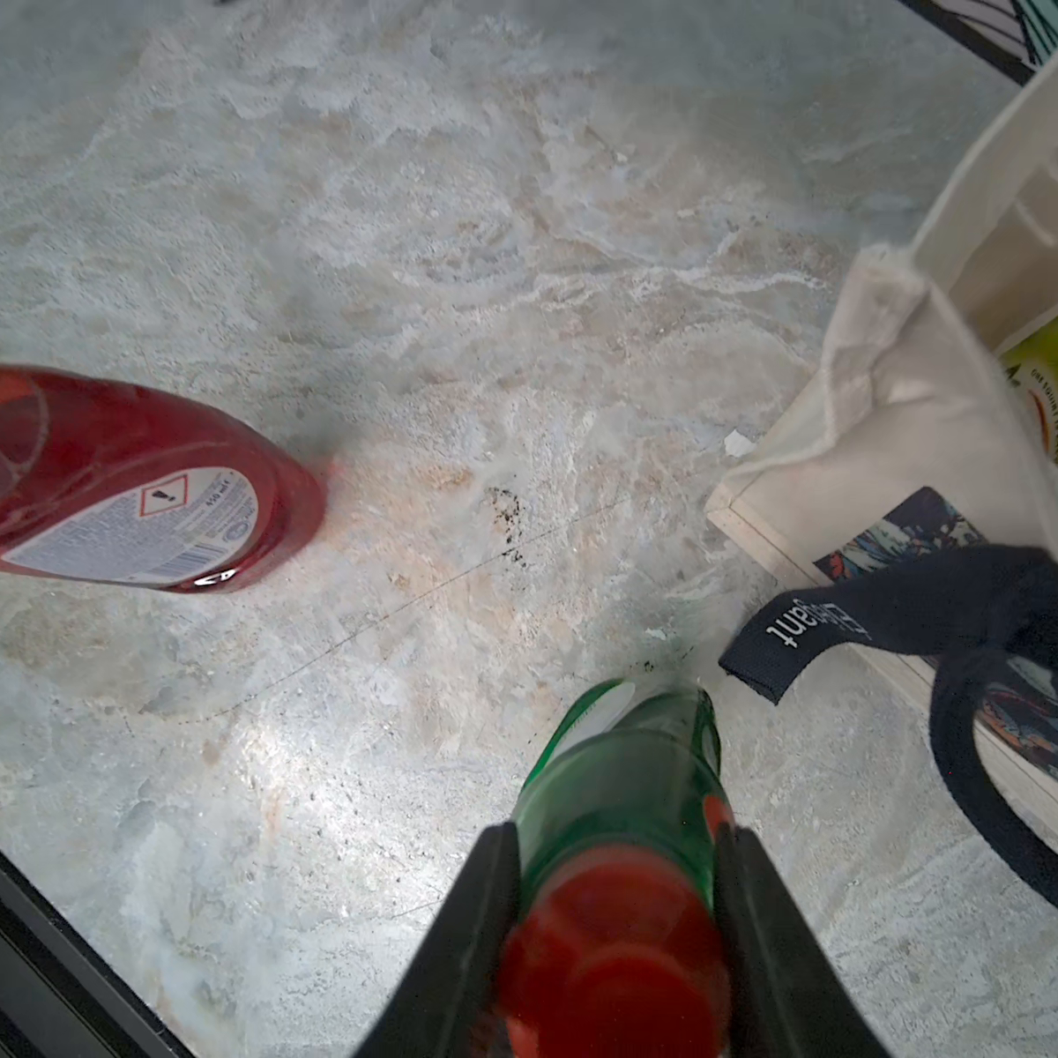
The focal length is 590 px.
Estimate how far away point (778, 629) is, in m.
0.309
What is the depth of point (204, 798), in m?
0.308
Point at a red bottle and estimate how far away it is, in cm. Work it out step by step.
Position in the image: (71, 487)
Endpoints: (15, 572), (45, 368)
Size in the image = √((45 - 15)² + (572 - 368)²) = 206 px
True size ≈ 6.7 cm
Distance from the camera = focal length · true size / size in the image = 590 · 6.7 / 206 = 19.2 cm
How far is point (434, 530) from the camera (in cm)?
33.7
